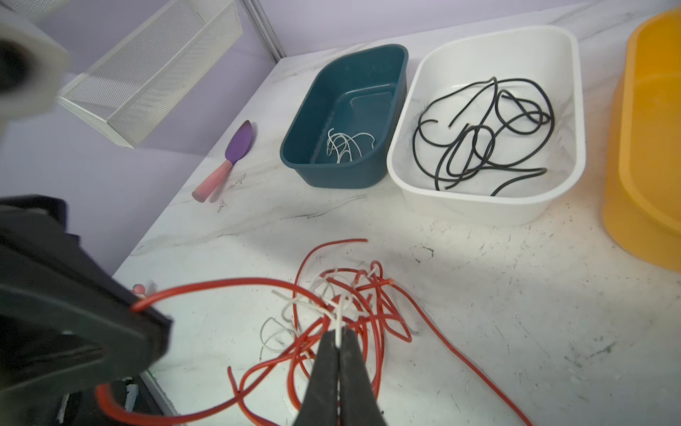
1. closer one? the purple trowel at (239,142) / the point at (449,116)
the point at (449,116)
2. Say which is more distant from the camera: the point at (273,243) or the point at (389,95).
the point at (389,95)
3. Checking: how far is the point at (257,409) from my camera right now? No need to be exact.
25cm
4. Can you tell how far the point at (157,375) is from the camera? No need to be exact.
32cm
